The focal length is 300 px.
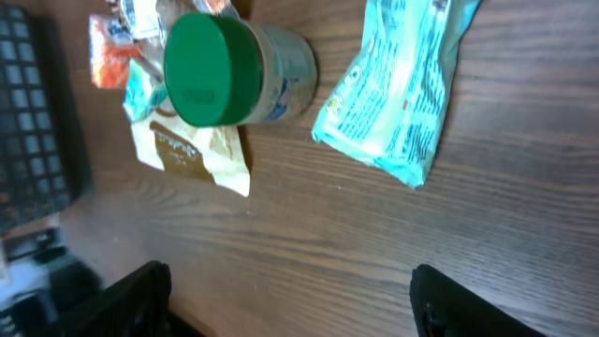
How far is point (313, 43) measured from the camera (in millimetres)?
220

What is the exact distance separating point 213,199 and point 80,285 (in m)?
3.686

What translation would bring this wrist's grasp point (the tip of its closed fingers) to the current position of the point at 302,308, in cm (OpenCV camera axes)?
(0.6, 9.7, 18.7)

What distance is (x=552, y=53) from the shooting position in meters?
0.142

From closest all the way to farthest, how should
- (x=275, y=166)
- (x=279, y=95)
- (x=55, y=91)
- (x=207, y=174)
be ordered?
1. (x=279, y=95)
2. (x=275, y=166)
3. (x=207, y=174)
4. (x=55, y=91)

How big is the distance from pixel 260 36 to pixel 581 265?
208mm

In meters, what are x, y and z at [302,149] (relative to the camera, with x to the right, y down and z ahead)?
(0.005, -0.014, 0.245)

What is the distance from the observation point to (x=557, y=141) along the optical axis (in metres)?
0.147

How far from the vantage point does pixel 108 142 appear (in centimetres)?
48.6

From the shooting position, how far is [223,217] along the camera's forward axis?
330 millimetres

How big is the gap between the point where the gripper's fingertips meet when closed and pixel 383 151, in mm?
98

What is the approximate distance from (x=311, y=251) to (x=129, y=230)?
37.8 cm

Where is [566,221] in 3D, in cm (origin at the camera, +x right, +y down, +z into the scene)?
(13.6, 2.7, 15.1)

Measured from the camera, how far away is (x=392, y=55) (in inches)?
6.20

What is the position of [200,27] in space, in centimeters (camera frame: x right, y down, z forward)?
(-5.3, -7.7, 16.6)

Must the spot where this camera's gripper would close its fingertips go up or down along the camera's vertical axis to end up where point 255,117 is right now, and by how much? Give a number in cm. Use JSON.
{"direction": "up", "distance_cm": 6.7}

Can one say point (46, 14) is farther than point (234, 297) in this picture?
Yes

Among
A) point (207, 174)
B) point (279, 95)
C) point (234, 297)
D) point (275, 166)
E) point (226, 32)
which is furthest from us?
point (234, 297)

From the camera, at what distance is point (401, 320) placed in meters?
0.220

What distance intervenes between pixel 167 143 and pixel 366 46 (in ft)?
0.719

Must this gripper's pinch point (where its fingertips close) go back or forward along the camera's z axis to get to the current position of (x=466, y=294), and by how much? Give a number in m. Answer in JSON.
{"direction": "back", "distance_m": 0.023}

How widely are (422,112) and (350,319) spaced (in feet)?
0.596

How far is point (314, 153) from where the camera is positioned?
0.783 feet

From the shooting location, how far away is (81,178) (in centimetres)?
55.2

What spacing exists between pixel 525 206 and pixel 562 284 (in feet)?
0.143

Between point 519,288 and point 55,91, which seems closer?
point 519,288

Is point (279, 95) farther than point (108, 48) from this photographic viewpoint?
No
